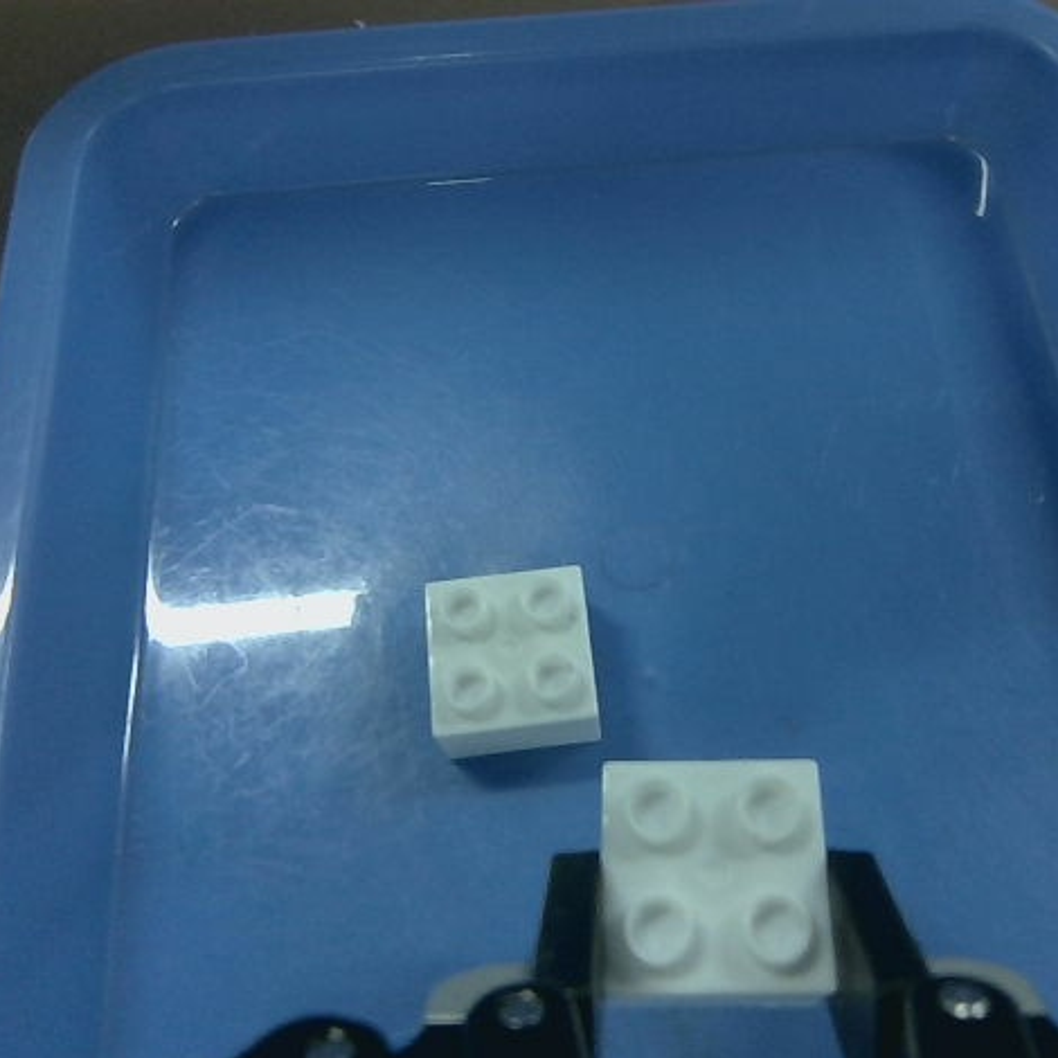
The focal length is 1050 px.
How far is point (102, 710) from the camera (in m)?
0.214
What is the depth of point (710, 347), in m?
0.260
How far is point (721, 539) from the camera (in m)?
0.238
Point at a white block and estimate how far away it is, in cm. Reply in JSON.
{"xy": [512, 674], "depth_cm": 20.4}
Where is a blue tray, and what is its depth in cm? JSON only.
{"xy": [802, 320], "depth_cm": 26.4}
